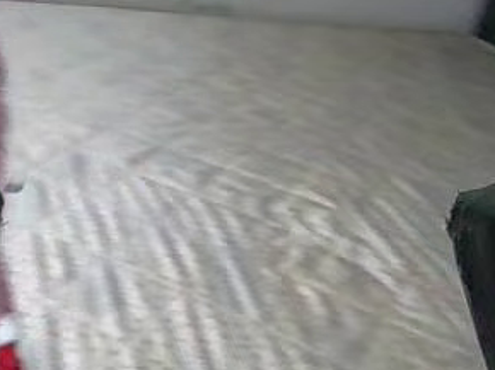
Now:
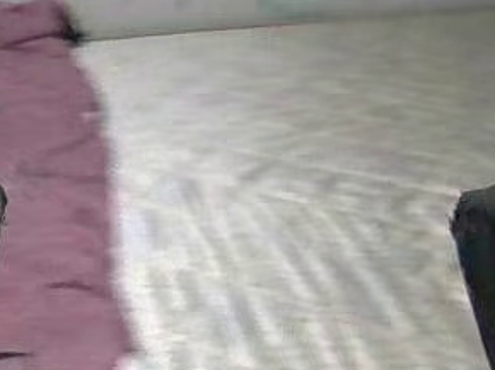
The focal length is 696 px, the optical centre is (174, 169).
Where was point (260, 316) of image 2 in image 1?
[129, 290]
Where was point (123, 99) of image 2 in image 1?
[25, 66]
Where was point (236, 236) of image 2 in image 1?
[116, 214]
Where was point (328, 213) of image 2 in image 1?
[203, 203]
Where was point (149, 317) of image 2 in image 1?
[27, 281]
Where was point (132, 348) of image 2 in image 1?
[9, 308]
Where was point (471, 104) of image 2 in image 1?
[343, 118]
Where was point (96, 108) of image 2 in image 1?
out of view
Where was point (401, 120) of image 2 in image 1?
[280, 124]
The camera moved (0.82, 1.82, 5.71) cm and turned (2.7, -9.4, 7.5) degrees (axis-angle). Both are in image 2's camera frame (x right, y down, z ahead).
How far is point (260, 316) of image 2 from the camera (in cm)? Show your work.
Match in image 1: (129, 290)
Lens distortion: small
Corrected for the turn = (129, 290) rotated by (-2.7, 9.4, -7.5) degrees = (262, 322)
Shift in y = 322 - 316 = 6 px, too small to triangulate
Depth ≈ 63.6 cm
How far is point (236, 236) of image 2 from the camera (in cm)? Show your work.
Match in image 1: (116, 214)
Lens distortion: small
Corrected for the turn = (116, 214) rotated by (-2.7, 9.4, -7.5) degrees = (239, 247)
Shift in y = 247 - 236 = 11 px
Pixels from centre = 247 - 169 = 78 px
Depth = (focal length · move down - pixels from centre · move ahead) / shift = (696 · 1.82 - 78 · 5.71) / 11 = (1266.72 - 445.38) / 11 = 821.34 / 11 = 74.7 cm
